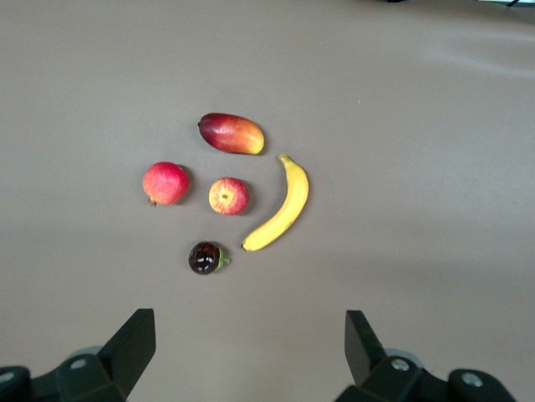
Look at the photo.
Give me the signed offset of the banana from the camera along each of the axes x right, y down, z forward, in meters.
(-0.002, 0.050, 0.586)
